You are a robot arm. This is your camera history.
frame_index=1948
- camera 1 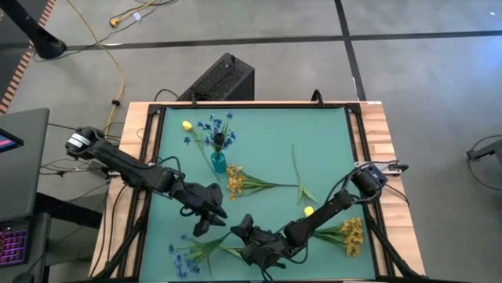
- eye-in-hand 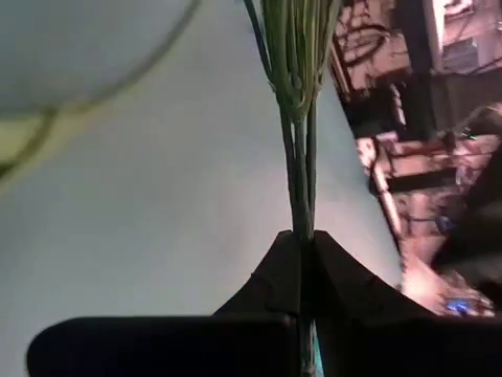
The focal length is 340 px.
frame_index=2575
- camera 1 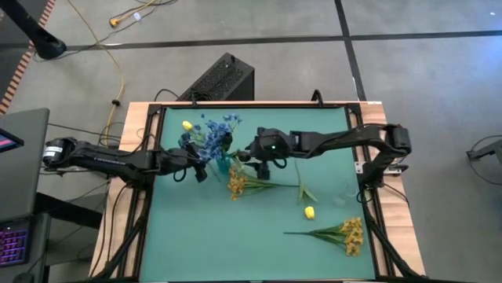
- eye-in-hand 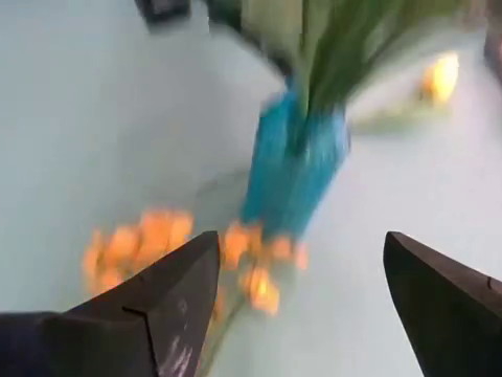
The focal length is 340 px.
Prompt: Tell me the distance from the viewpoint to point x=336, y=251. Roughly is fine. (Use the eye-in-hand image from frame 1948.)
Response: Somewhere near 9 centimetres.

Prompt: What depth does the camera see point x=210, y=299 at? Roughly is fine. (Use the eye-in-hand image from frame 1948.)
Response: Roughly 22 centimetres.

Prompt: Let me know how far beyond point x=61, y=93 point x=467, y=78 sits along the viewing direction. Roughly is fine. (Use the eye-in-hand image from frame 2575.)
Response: It's 8 centimetres farther away.

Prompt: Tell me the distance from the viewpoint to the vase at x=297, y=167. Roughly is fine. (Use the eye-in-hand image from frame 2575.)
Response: It's 20 centimetres away.

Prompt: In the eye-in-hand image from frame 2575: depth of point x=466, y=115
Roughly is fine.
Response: 38 centimetres from the camera.

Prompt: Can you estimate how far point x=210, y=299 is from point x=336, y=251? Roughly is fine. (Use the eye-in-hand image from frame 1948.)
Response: approx 15 centimetres

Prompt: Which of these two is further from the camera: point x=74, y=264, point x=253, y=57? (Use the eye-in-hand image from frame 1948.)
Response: Point x=253, y=57 sits farther back.

